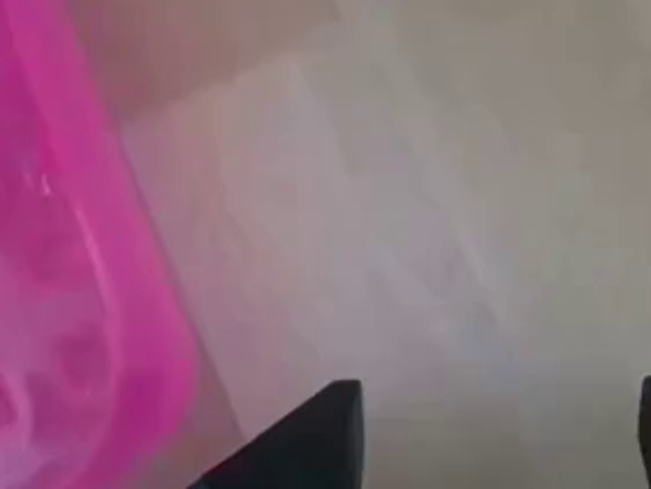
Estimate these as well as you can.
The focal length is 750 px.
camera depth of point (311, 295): 13.3 centimeters
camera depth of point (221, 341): 13.3 centimeters
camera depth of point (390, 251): 13.2 centimeters
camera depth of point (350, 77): 14.3 centimeters
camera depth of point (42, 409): 13.1 centimeters
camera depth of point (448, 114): 13.8 centimeters
